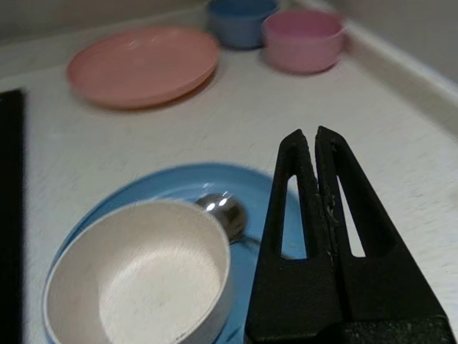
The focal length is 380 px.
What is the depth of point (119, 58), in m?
0.57
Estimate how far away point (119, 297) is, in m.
0.29
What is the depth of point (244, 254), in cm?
31.5
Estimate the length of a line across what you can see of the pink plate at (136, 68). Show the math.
Actual span ≈ 19.9 cm
Edges: (67, 79), (218, 57)
Apparent span = √((218 − 67)² + (79 − 57)²) = 153 px
